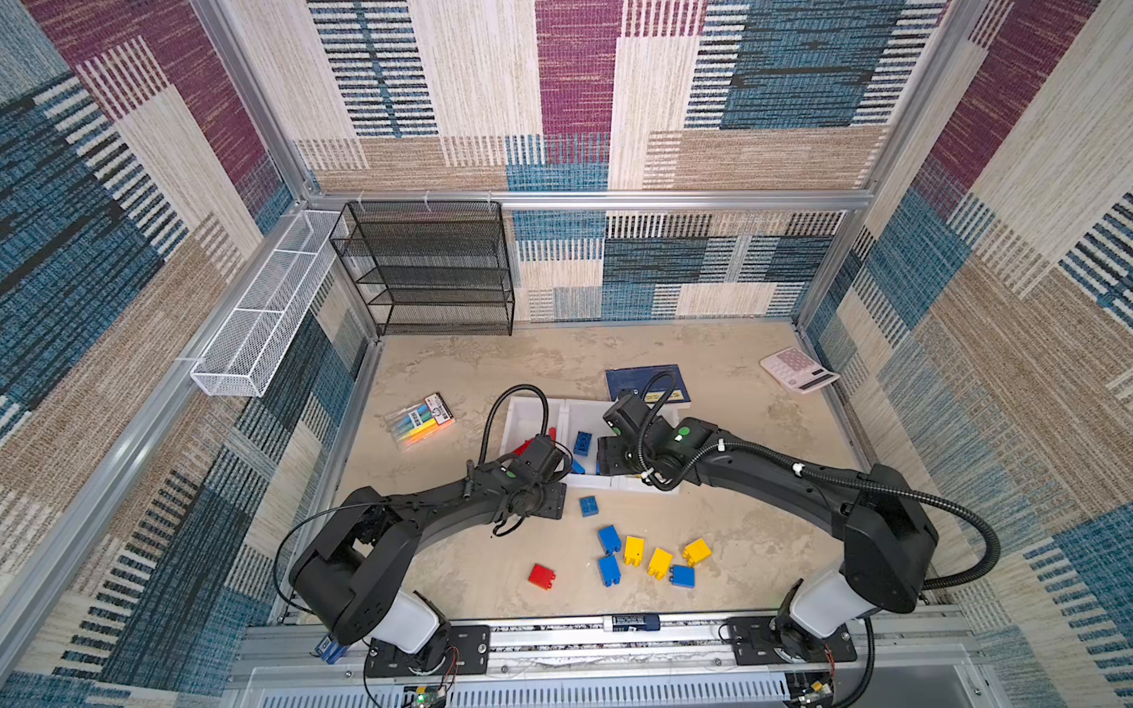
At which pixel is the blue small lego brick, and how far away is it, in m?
(589, 505), 0.893 m
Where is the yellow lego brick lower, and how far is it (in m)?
(660, 562), 0.815 m
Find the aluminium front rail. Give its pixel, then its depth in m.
(516, 648), 0.765 m
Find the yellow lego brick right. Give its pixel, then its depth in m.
(697, 552), 0.823 m
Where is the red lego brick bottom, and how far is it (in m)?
(539, 574), 0.819 m
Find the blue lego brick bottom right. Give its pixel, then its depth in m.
(685, 576), 0.817 m
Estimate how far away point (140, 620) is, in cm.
58.7
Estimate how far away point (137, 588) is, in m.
0.584
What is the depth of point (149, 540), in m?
0.602
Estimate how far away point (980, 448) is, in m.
0.729
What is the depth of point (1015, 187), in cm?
65.7
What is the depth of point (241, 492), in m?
0.771
